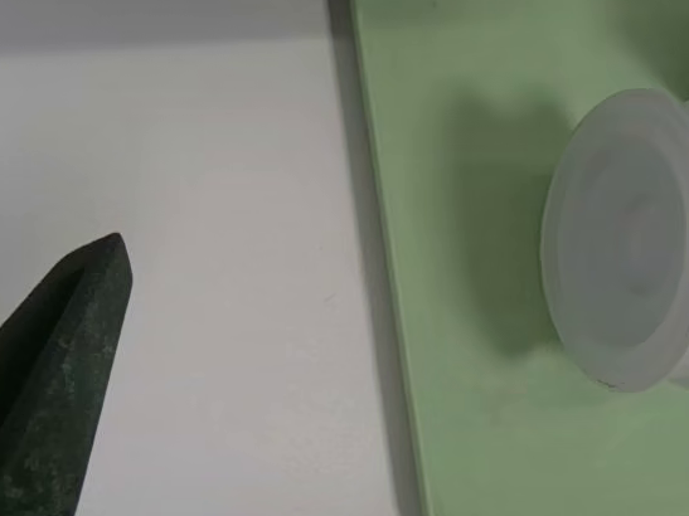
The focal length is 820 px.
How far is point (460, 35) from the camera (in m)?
0.34
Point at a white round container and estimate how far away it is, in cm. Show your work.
Location: (671, 180)
Opposite edges: (675, 100), (675, 381)
Size in the image = 381 - 100 = 281 px
Actual size: about 9.0 cm
Distance = focal length * actual size / size in the image = 820 * 9.0 / 281 = 26.3 cm
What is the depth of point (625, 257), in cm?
28.3
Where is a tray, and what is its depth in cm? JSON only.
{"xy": [520, 16], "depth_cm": 35.2}
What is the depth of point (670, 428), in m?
0.34
